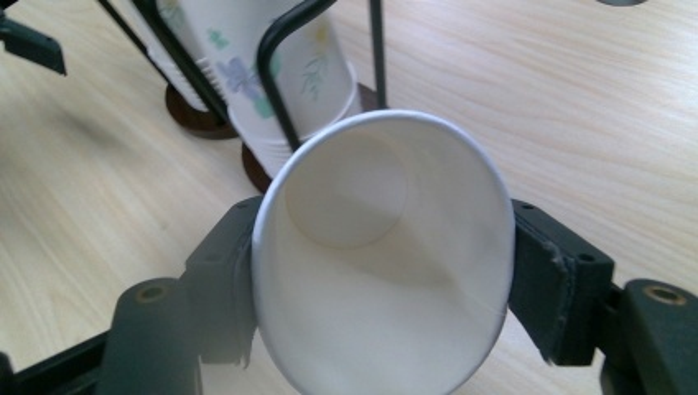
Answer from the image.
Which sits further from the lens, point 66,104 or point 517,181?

point 66,104

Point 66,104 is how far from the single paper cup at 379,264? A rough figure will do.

approximately 340 mm

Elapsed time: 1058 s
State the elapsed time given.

1058 s

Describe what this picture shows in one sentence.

A dark gripper holds an empty white cup above a light wood-grain surface, with floral-patterned cups in a dark wire holder behind it.

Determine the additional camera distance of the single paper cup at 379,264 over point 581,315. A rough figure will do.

approximately 66 mm

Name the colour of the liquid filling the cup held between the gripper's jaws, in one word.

Empty

